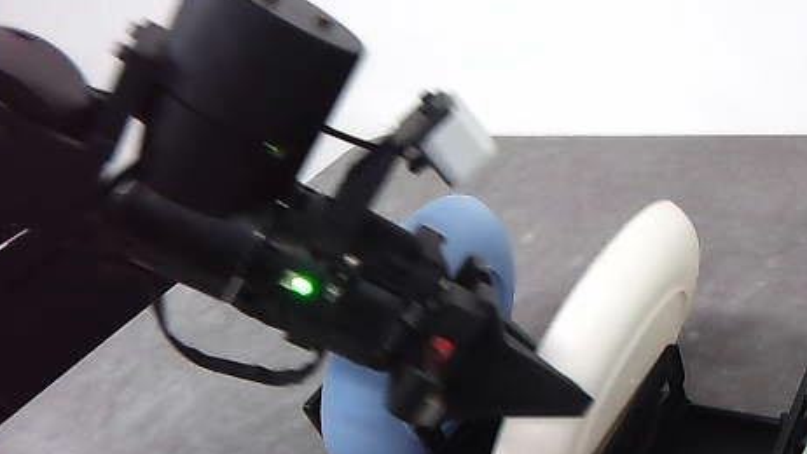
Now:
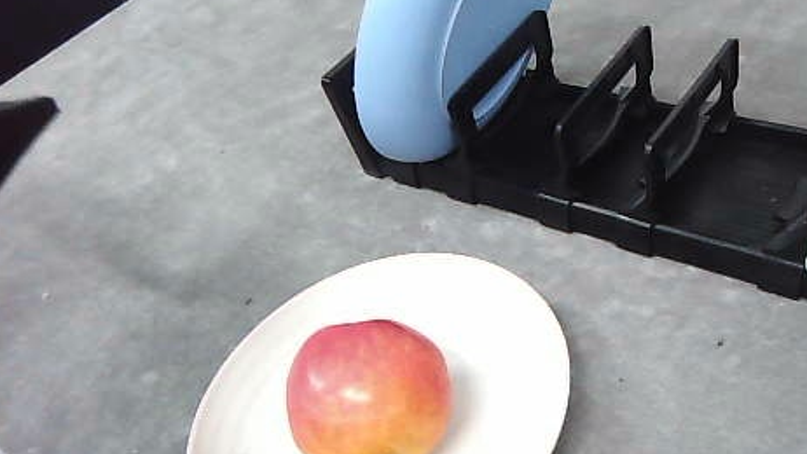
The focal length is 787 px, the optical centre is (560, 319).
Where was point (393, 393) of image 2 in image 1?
out of view
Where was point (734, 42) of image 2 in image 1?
[673, 348]
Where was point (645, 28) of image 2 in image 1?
hidden
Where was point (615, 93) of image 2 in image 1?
hidden
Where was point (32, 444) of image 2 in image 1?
out of view
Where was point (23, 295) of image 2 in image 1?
out of view
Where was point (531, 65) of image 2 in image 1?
hidden
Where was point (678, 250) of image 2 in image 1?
out of view
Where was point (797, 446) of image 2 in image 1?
out of view
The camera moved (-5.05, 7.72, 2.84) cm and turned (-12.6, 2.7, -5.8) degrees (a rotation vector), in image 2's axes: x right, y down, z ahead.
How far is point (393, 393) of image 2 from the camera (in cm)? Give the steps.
Same point in image 1: out of view, so can't triangulate
Estimated depth ≈ 34.8 cm
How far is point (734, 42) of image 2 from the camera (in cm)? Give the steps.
Same point in image 1: (673, 348)
Lens distortion: small
With the camera's turn undone = (673, 348) rotated by (12.6, -2.7, 5.8) degrees = (642, 183)
Disparity in y = 183 − 42 = 141 px
Pixels from centre = 183 − 319 = -136 px
Depth = (focal length × move down − pixels from centre × move ahead) / disparity = (787 × 7.72 − (-136) × 2.84) / 141 = (6075.64 − (-386.24)) / 141 = 6461.88 / 141 = 45.8 cm
